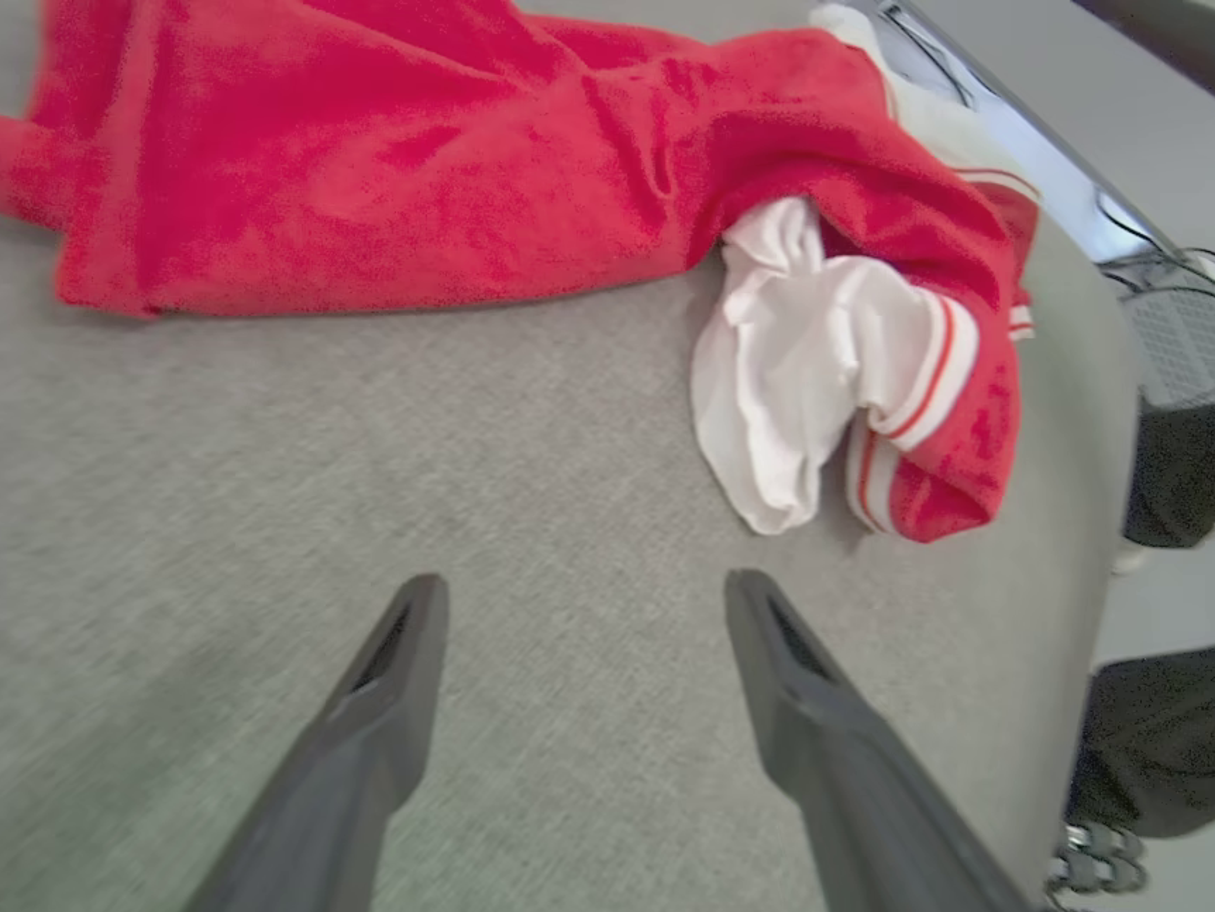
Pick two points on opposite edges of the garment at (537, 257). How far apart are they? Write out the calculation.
True size ≈ 26.4 cm
Edge pixels: (62, 236), (1021, 280)
Size in pixels = √((1021 − 62)² + (280 − 236)²) = 960 px
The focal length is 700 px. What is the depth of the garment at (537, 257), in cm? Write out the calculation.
Distance from the camera = focal length × true size / size in pixels = 700 × 26.4 / 960 = 19.2 cm
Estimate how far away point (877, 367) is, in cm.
19.9
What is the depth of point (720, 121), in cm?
21.6
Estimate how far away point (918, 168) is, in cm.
21.1
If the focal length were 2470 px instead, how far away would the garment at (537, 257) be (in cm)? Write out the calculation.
Distance from the camera = focal length × true size / size in pixels = 2470 × 26.4 / 960 = 67.9 cm
